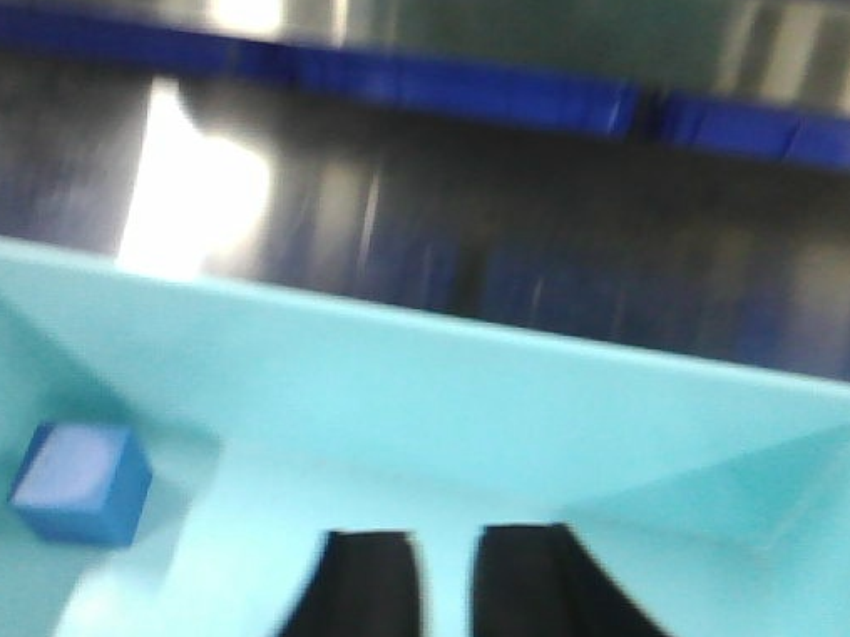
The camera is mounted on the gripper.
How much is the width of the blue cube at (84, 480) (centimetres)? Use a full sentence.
The true width of the blue cube at (84, 480) is 4.8 centimetres.
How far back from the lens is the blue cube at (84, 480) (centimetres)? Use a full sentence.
The distance from the camera to the blue cube at (84, 480) is 30.9 centimetres.
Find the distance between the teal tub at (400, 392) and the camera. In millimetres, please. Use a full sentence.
Relative to the camera, the teal tub at (400, 392) sits at a depth of 292 millimetres.
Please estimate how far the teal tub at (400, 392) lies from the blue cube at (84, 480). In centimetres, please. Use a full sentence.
The 3D distance between the teal tub at (400, 392) and the blue cube at (84, 480) comes to 12.4 centimetres.
